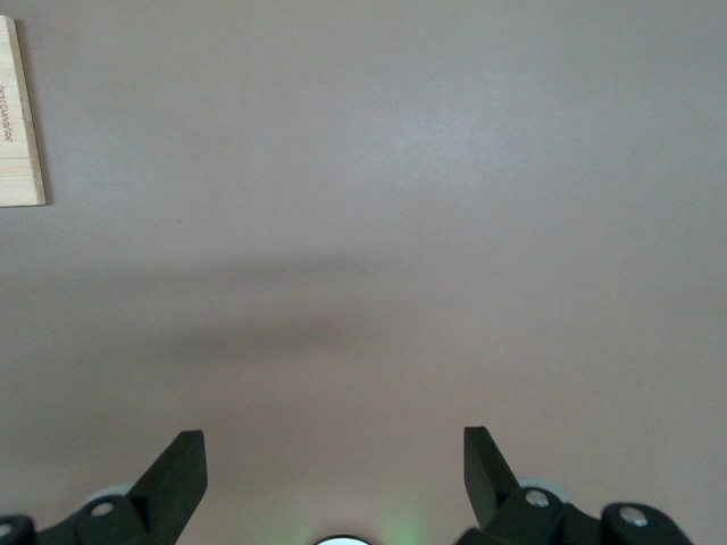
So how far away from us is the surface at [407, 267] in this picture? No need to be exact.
0.62 metres
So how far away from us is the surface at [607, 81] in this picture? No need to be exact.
0.57 metres
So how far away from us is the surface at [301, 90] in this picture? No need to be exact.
0.58 metres
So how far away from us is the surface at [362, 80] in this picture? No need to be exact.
0.58 metres
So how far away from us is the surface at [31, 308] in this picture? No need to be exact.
0.64 metres
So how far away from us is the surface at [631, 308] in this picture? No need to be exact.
0.63 metres
